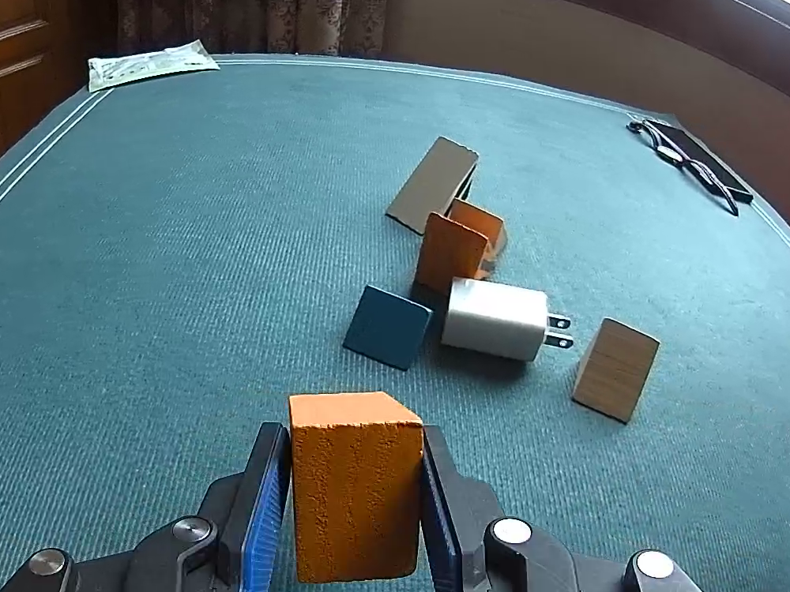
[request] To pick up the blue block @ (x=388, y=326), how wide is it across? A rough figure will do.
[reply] 30 mm
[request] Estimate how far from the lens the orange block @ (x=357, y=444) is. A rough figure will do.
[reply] 101 mm
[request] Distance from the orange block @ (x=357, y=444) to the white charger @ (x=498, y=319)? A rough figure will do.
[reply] 109 mm
